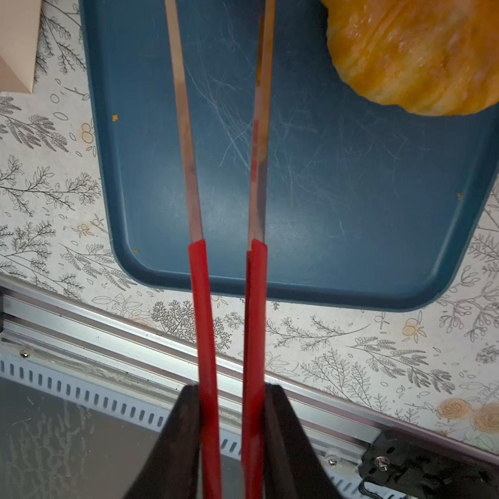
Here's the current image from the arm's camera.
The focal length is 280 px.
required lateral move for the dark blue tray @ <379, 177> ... right
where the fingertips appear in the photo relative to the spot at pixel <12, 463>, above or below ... above
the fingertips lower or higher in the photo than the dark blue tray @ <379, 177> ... lower
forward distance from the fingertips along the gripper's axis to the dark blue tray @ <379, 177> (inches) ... 5
